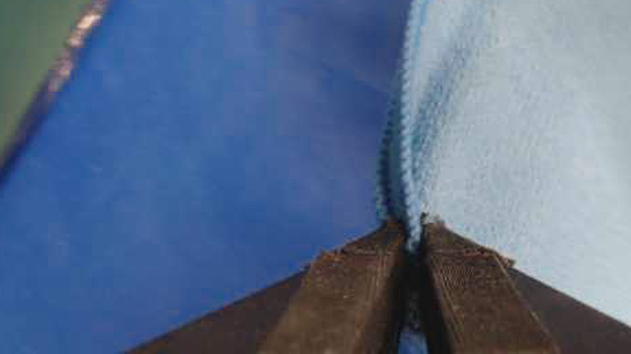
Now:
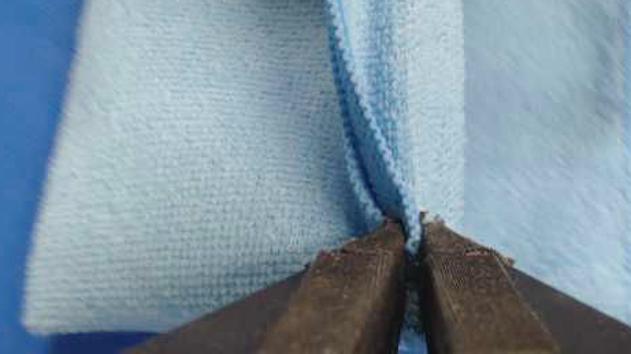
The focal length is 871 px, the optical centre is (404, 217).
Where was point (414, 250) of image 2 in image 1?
moved
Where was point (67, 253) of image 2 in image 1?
out of view
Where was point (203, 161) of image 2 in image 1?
out of view
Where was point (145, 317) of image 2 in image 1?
out of view
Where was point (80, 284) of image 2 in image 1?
out of view
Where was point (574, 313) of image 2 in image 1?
on the gripper
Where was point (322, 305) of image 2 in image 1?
on the gripper
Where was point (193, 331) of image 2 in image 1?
on the gripper
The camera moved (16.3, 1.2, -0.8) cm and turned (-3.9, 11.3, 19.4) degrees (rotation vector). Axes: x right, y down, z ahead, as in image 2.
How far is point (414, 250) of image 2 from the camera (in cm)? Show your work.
In image 1: it moved, so can't triangulate
Estimated depth: about 14.9 cm
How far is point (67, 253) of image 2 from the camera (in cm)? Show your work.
In image 1: out of view, so can't triangulate
Estimated depth: about 17.0 cm
